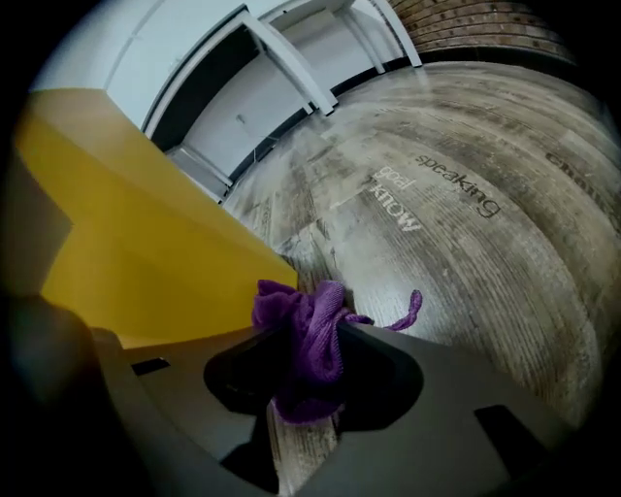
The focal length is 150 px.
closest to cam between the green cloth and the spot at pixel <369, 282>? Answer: I can't see the green cloth here.
Which of the spot at pixel <206, 156> or the spot at pixel <343, 259> is the shorter distance from the camera? Answer: the spot at pixel <343, 259>
